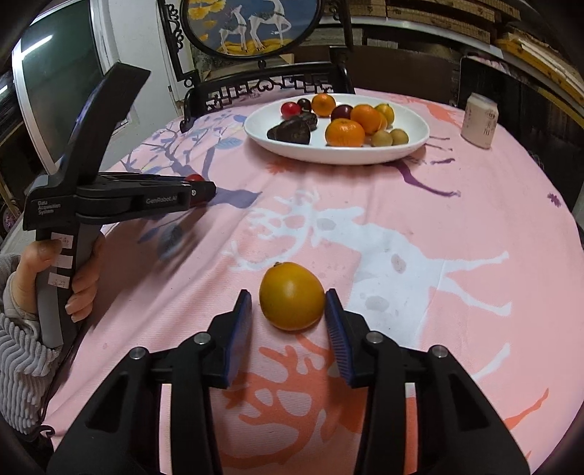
How far back from the lens is the yellow-orange fruit at pixel (291,296) (meters)? -> 0.11 meters.
please estimate depth for the spot at (415,305)
(Unit: meters) -> 0.12 meters.
How far from the spot at (415,305) is the plate at pixel (412,146) (meters)? -> 0.16 meters.
which one closer to camera, the spot at (271,177) or the spot at (152,350)? -> The spot at (152,350).
how far away is the spot at (152,350) from the yellow-orange fruit at pixel (291,296)
(Unit: meters) -> 0.11 meters.
Looking at this photo, is the spot at (372,202) or the spot at (218,338) farther from where the picture was taken? -> The spot at (372,202).
Could you estimate how far the spot at (234,218) is from the camera (meters)? -> 0.20 meters.
please estimate depth for the plate at pixel (412,146)
(Unit: meters) -> 0.19 meters.
